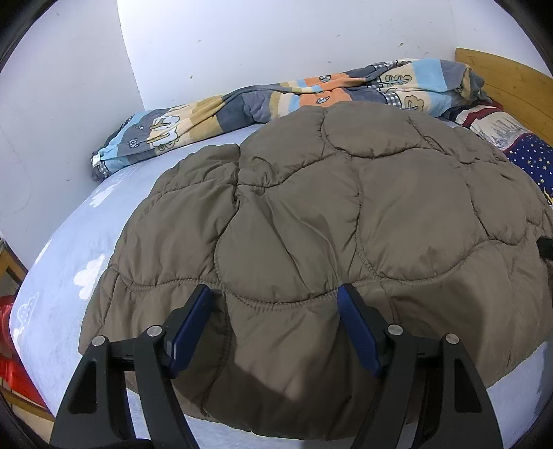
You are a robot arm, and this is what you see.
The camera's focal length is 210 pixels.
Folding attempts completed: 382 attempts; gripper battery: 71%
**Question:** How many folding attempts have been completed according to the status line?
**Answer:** A total of 382 folding attempts have been completed.

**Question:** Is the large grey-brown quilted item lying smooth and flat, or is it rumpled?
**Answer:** Rumpled and puffed up

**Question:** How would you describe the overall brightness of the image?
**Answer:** Bright and evenly lit

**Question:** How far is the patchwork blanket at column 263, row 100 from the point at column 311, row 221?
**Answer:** 61.1 cm

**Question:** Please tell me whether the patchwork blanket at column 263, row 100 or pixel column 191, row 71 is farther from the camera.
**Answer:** pixel column 191, row 71

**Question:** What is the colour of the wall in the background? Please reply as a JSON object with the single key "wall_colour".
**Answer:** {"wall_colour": "white"}

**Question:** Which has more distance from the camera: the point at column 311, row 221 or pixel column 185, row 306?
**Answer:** the point at column 311, row 221

